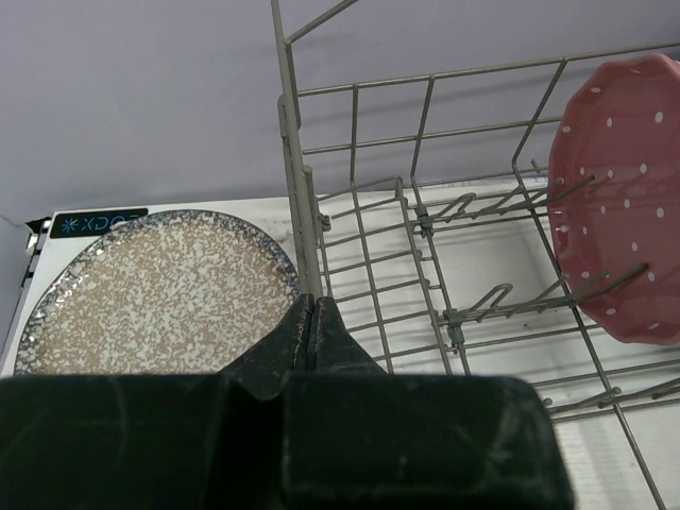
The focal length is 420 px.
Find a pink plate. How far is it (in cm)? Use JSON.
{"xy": [614, 225], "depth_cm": 31.1}
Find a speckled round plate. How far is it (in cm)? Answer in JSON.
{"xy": [175, 291], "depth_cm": 42.0}
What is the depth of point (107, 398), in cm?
3.3
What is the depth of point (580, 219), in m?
0.346
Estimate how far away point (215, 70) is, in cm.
34.0
